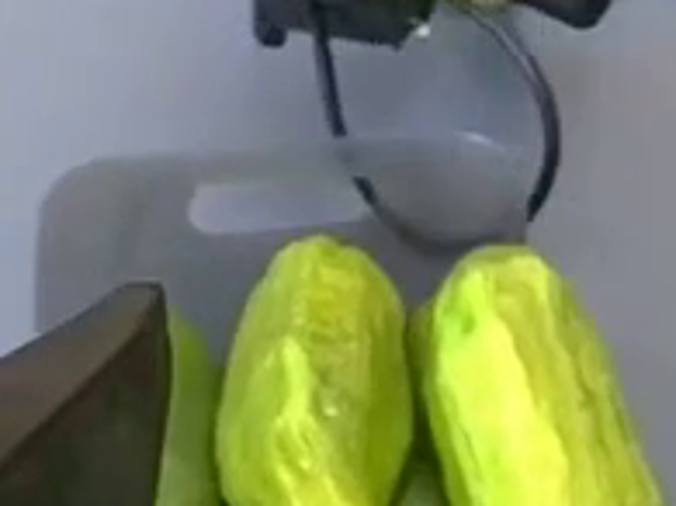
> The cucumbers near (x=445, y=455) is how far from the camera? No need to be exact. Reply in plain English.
Estimated at 26 cm.
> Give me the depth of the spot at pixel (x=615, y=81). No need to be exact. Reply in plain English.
About 53 cm from the camera.
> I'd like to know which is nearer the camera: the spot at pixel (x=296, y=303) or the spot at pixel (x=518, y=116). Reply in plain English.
The spot at pixel (x=296, y=303) is closest.
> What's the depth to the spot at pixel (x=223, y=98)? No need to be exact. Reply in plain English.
It's 51 cm away.
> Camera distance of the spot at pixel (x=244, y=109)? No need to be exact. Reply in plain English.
51 cm from the camera.
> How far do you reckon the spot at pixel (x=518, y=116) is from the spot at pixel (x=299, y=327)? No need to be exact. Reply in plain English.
It's about 24 cm.
